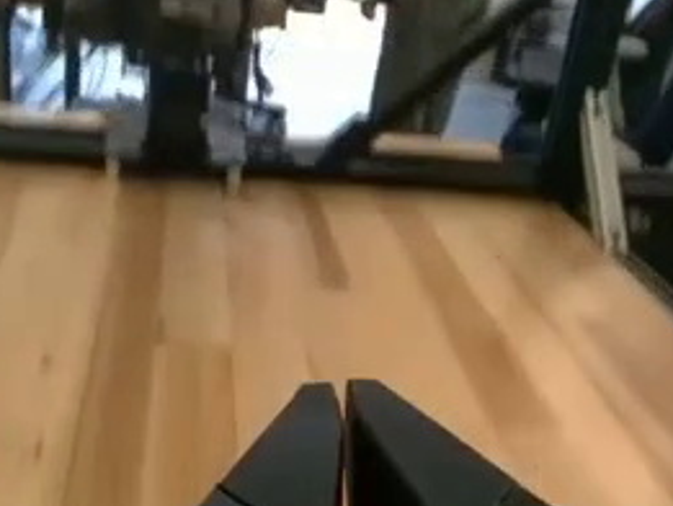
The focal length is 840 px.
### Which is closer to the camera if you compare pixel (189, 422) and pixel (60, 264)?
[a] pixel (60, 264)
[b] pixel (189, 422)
b

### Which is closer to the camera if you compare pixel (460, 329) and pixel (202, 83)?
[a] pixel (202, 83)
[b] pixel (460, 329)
b

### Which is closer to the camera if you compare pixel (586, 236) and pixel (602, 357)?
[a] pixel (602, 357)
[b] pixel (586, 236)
a

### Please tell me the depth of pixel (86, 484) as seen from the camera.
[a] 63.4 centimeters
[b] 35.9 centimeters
b

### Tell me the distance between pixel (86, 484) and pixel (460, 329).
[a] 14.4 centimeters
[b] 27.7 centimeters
b

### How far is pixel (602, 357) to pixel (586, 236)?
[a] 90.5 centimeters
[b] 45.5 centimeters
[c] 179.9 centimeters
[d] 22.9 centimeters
d

